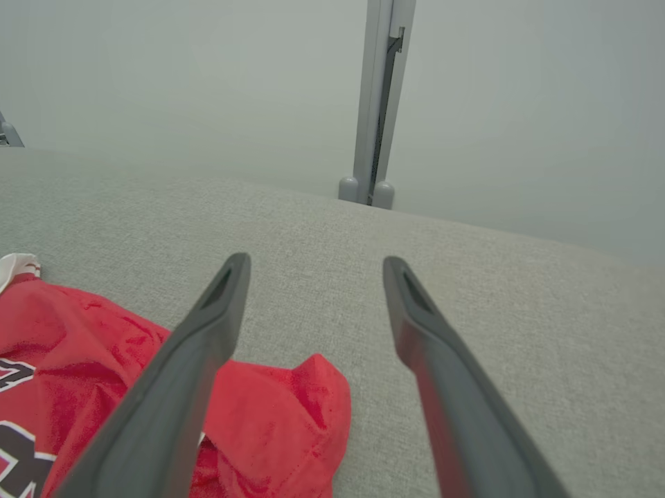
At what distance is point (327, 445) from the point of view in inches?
6.23

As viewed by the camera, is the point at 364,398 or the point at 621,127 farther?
the point at 621,127

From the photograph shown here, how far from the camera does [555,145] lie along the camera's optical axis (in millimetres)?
522

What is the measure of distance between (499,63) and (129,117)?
2.397 feet

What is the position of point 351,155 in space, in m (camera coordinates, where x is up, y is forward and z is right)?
(0.175, 0.630, 0.034)

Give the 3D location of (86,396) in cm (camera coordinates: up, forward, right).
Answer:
(-8.0, 17.4, -13.3)

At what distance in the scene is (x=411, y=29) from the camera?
48.3 centimetres

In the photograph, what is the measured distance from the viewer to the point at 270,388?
6.78 inches

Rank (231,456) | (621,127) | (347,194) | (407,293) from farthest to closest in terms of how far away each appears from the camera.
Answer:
(347,194) > (621,127) > (231,456) > (407,293)

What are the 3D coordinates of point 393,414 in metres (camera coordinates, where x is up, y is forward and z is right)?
(-0.095, 0.194, 0.034)

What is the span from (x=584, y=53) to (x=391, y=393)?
0.52 meters

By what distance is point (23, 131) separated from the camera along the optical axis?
2.801 feet

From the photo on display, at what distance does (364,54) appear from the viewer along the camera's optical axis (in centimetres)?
52.0

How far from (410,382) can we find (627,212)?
56.8 cm

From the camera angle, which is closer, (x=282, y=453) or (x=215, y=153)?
(x=282, y=453)

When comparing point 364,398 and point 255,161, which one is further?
point 255,161

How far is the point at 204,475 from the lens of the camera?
0.508ft

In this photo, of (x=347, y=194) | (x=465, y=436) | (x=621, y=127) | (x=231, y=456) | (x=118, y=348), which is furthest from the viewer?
(x=347, y=194)

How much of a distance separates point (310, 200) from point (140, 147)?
23.55 inches

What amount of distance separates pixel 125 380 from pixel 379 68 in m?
0.54

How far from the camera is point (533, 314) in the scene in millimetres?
262

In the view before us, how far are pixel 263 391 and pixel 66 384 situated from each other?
0.364 feet

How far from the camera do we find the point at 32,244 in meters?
0.29
